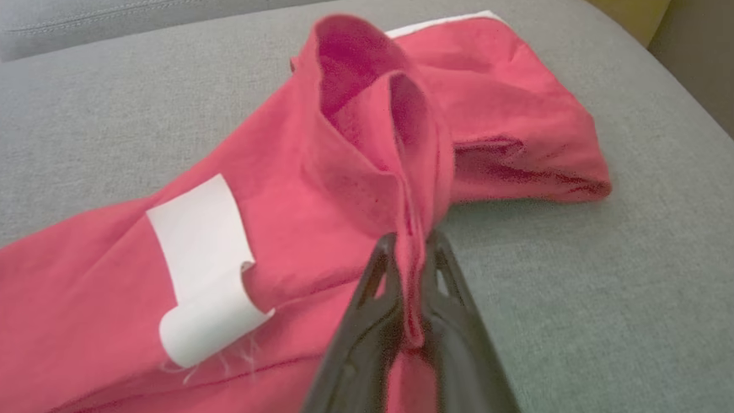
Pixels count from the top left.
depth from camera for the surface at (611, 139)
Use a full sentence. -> The z-distance from the camera to the surface at (611, 139) is 24.7 cm.
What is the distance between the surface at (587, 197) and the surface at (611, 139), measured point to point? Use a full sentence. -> The 3D distance between the surface at (587, 197) and the surface at (611, 139) comes to 6.2 cm.
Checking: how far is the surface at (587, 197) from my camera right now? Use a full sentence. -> From where the picture was taken, the surface at (587, 197) is about 21.1 cm away.
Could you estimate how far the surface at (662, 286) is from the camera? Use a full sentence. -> The distance between the camera and the surface at (662, 286) comes out to 18.8 cm.
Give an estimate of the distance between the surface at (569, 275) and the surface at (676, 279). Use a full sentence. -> distance from the surface at (569, 275) to the surface at (676, 279) is roughly 5.4 cm
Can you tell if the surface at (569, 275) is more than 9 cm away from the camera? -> yes
